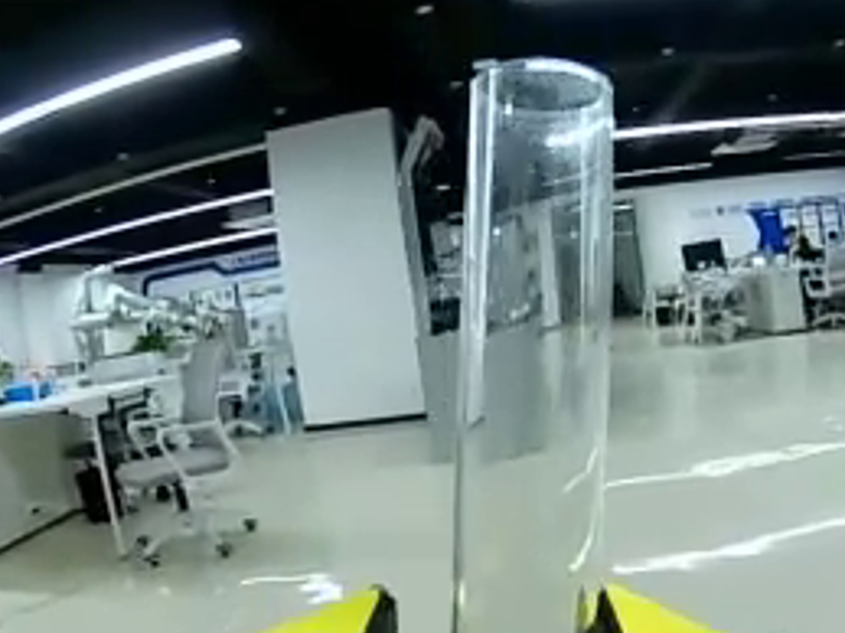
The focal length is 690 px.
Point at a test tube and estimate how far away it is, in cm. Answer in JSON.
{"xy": [536, 278], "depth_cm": 9.1}
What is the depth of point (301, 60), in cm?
394.5
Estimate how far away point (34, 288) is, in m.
5.233
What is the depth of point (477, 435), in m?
0.090
